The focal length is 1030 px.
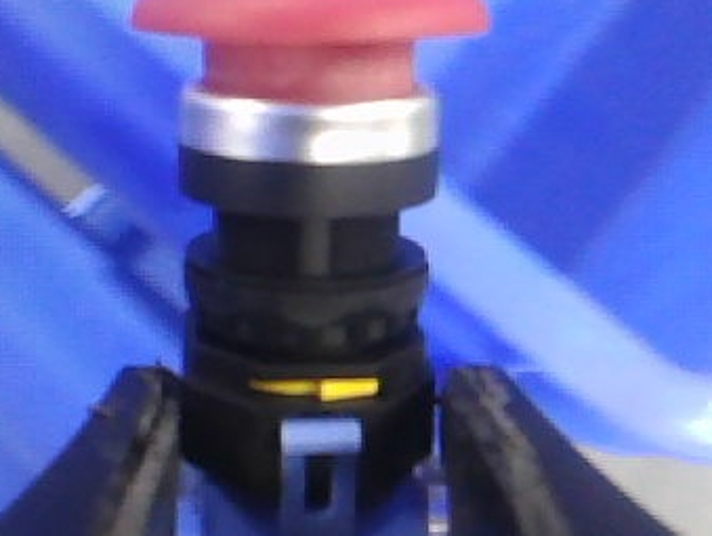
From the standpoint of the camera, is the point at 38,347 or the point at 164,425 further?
the point at 38,347

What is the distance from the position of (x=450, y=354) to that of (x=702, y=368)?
4.8 centimetres

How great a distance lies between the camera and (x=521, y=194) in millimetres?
383

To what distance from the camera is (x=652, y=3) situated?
423mm

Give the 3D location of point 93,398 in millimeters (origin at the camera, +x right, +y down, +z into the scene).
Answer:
(-41, 20, 163)

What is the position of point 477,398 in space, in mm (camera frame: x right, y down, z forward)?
(13, 14, 114)

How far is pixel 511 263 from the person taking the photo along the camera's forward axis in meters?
0.187

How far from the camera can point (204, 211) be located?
8.19 inches

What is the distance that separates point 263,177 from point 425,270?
0.94 inches

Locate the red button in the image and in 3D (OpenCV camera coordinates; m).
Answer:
(309, 15), at (-0.004, -0.024, 0.099)

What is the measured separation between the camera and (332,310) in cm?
11.0

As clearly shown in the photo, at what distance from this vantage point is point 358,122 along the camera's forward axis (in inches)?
4.12

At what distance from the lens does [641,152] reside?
39.8 centimetres

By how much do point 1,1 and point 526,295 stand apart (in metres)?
0.115

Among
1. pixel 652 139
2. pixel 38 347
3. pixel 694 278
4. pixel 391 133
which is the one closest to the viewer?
pixel 391 133

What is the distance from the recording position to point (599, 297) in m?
0.323

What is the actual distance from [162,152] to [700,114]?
0.271 m

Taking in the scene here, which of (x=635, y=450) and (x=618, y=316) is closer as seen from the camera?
(x=635, y=450)
